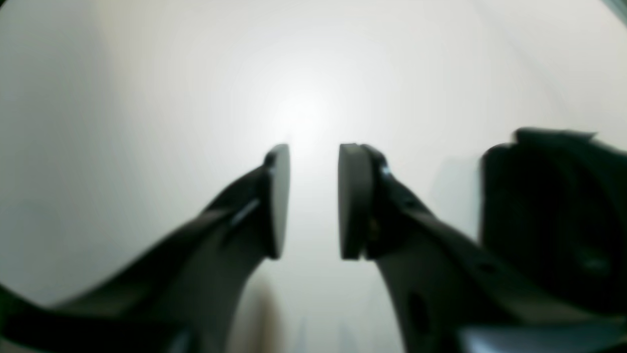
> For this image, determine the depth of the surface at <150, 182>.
The depth is 0.185 m.
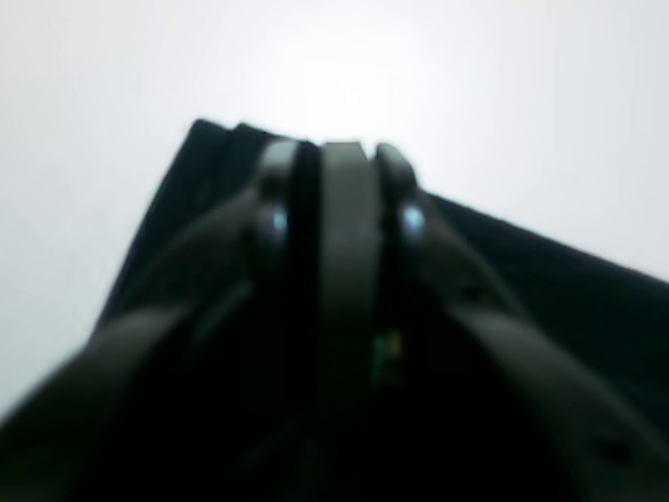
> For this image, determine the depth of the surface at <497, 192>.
The depth is 0.176 m.
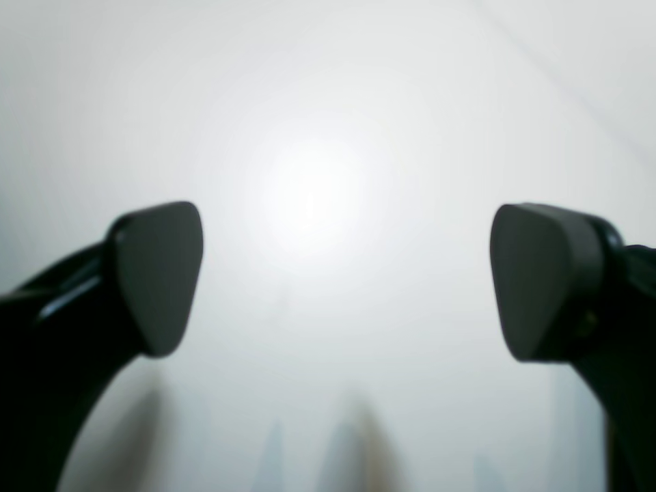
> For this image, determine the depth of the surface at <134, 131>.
The depth is 0.221 m.
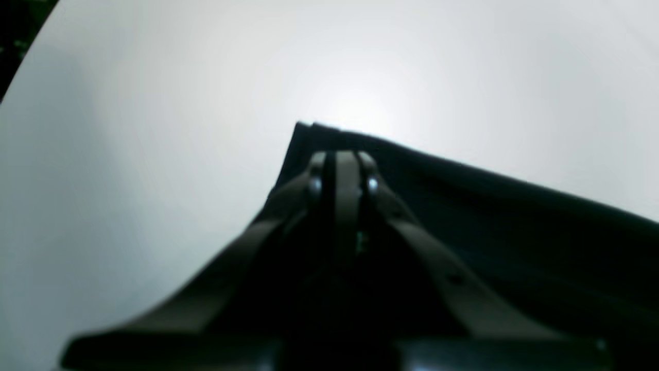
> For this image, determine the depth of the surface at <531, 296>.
The depth is 0.154 m.
